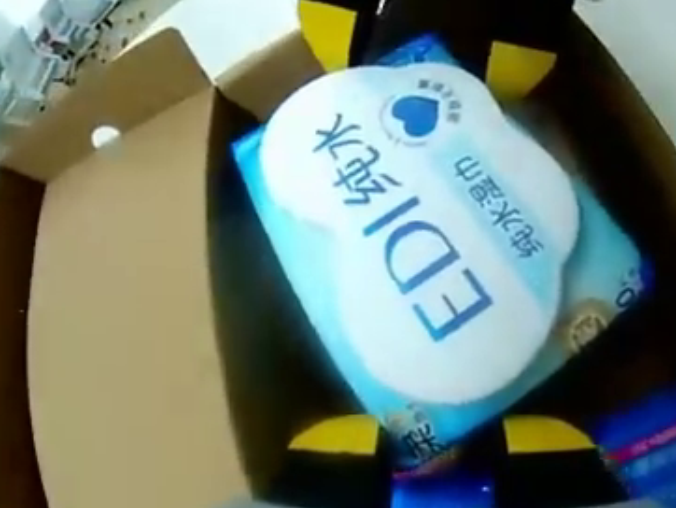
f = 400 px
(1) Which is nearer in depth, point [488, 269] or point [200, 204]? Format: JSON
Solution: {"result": "point [488, 269]"}
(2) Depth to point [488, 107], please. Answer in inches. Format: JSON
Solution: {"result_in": 4.0}
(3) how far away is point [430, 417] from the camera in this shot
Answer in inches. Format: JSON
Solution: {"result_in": 3.7}
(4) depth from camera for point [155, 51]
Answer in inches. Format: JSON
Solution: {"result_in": 6.0}
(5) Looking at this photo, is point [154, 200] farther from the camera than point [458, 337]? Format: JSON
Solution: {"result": true}
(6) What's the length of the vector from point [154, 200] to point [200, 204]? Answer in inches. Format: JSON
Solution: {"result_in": 1.2}
